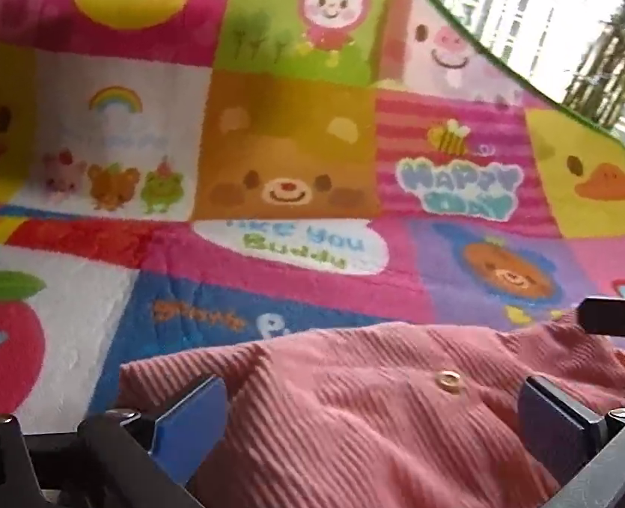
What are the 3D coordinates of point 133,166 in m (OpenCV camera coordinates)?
(-0.186, -0.089, 0.559)

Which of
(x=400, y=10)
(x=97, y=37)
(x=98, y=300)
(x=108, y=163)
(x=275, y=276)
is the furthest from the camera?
(x=400, y=10)

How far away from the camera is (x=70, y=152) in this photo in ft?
1.79

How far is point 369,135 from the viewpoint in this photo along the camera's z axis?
61.6 cm

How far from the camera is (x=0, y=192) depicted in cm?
52.0

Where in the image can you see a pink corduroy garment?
[355,473]

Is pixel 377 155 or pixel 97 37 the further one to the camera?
pixel 377 155

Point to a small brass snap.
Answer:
(450, 381)

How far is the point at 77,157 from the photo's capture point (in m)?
0.55

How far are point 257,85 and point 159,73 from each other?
105 millimetres

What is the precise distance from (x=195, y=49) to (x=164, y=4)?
5.7cm

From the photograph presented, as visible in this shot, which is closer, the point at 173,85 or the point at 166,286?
the point at 166,286

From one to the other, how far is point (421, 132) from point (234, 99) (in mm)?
214

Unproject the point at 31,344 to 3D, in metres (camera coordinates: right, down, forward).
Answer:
(-0.143, 0.045, 0.258)

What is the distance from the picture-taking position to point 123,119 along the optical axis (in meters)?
0.54

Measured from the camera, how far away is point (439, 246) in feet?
1.54

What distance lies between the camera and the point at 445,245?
472 mm

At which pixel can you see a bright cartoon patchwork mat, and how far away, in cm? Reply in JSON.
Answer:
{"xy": [295, 174], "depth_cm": 59.8}

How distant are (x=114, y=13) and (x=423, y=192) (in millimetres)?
375

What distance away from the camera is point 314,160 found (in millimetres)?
604
